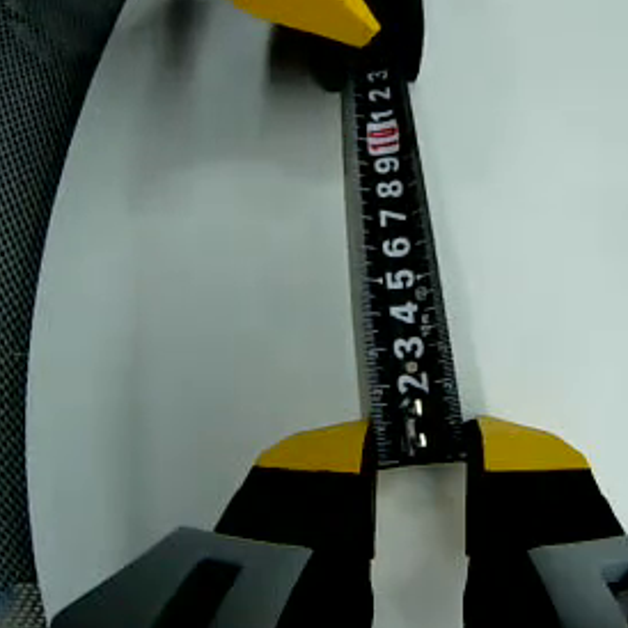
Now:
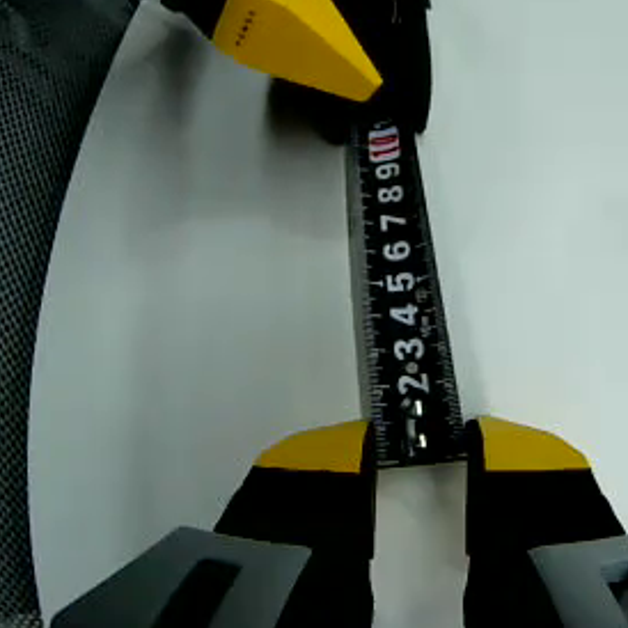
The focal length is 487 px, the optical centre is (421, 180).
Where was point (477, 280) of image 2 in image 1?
[472, 227]
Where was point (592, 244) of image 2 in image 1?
[583, 194]
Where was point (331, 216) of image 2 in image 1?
[330, 167]
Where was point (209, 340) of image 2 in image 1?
[210, 289]
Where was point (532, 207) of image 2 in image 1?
[525, 159]
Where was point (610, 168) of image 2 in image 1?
[600, 124]
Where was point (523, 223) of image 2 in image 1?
[516, 174]
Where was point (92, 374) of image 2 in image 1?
[92, 329]
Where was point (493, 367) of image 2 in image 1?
[489, 311]
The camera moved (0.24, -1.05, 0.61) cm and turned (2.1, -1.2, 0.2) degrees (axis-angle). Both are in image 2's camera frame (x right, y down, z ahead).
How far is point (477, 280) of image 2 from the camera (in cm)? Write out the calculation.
Match in image 1: (472, 227)
Lens distortion: small
Corrected for the turn = (472, 227) rotated by (-2.1, 1.2, -0.2) degrees = (483, 245)
Disparity in y = 245 - 280 = -35 px
Pixels from centre = 245 - 180 = 65 px
Depth = (focal length × move down - pixels from centre × move ahead) / disparity = (487 × (-1.05) - 65 × 0.61) / (-35) = (-511.35 - 39.65) / (-35) = -551 / (-35) = 15.7 cm
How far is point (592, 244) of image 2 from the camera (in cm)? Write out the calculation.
Match in image 1: (583, 194)
Lens distortion: too large to triangulate
Estimated depth ≈ 15.1 cm
